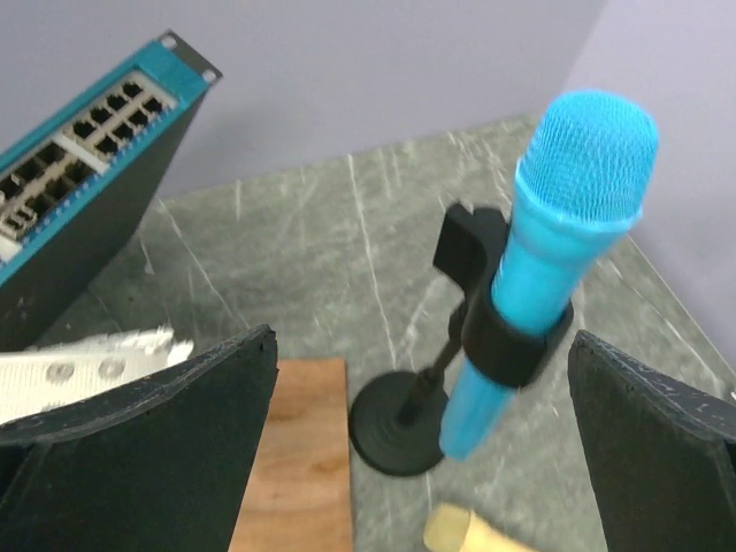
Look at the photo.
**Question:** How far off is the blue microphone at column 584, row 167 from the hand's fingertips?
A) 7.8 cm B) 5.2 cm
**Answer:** A

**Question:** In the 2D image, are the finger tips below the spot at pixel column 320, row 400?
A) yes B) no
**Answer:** B

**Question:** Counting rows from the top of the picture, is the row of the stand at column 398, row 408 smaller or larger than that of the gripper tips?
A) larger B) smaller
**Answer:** A

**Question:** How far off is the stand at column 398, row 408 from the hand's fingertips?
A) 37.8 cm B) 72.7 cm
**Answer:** A

